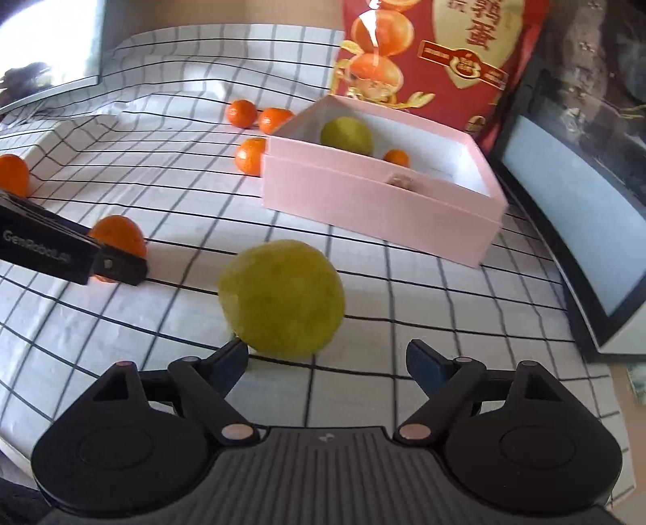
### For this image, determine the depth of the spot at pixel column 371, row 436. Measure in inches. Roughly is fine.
2 inches

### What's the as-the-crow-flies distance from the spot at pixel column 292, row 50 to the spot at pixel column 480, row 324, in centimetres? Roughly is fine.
48 centimetres

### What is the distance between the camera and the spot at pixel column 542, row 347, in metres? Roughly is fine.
0.19 metres

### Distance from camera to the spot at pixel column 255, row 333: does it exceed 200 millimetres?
No

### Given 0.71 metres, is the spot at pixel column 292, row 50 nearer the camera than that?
Yes

